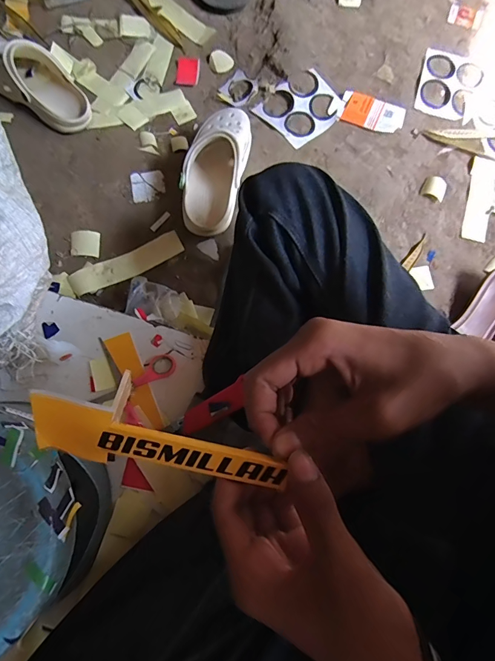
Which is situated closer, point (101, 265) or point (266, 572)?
point (266, 572)

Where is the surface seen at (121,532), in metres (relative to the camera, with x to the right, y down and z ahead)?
(-0.158, 0.253, 0.428)

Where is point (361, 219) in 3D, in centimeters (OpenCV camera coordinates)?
(12.6, -12.2, 45.2)

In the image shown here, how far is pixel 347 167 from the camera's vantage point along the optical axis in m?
0.73

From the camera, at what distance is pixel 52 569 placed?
0.924ft

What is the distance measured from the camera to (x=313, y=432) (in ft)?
0.70

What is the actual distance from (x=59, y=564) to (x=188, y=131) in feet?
2.50

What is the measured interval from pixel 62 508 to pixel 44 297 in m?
0.30

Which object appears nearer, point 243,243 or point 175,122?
point 243,243

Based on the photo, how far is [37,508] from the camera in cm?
28.6

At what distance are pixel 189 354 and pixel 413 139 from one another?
598mm

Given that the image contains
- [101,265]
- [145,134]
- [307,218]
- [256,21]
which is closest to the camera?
[307,218]

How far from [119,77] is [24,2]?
243 millimetres

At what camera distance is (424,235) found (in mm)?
715

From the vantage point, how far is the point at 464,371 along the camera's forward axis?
0.22m

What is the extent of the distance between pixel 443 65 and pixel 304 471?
89.9 centimetres

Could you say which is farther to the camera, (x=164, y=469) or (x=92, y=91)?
(x=92, y=91)

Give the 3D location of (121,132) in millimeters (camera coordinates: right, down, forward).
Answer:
(-244, -370, 739)

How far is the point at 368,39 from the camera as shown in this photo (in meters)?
0.82

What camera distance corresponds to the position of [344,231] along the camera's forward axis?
43.0 centimetres

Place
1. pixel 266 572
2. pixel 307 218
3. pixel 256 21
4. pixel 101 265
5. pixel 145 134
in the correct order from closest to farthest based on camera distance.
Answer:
pixel 266 572
pixel 307 218
pixel 101 265
pixel 145 134
pixel 256 21

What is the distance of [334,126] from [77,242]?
1.689 ft

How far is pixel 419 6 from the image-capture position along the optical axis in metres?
0.85
